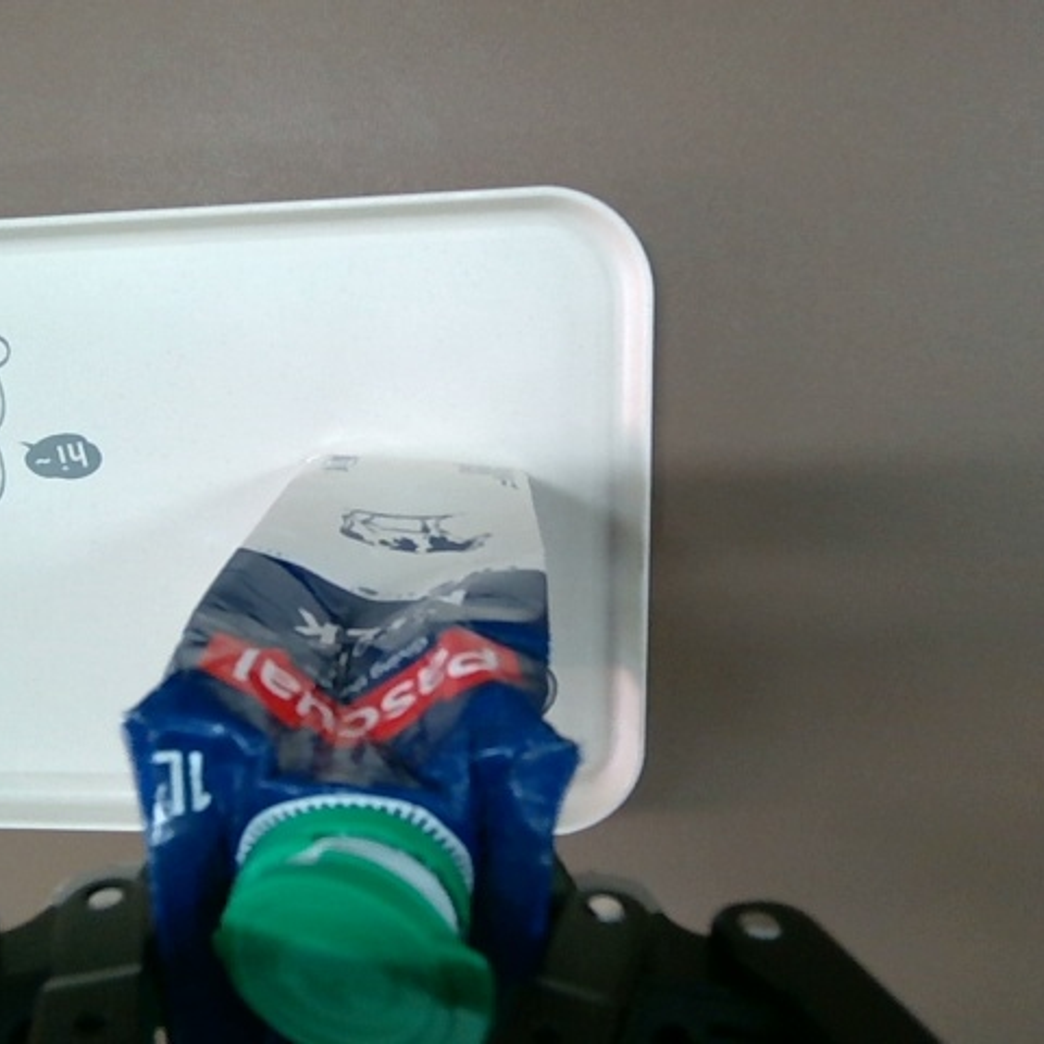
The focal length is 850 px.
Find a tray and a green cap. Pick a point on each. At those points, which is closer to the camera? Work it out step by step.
Tray: pixel (29, 423), depth ≈ 29.3 cm
Green cap: pixel (346, 912), depth ≈ 9.1 cm
Compare the depths: 9.1 < 29.3
Answer: green cap
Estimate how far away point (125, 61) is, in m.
0.267
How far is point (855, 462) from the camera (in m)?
0.276
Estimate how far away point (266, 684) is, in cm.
11.1
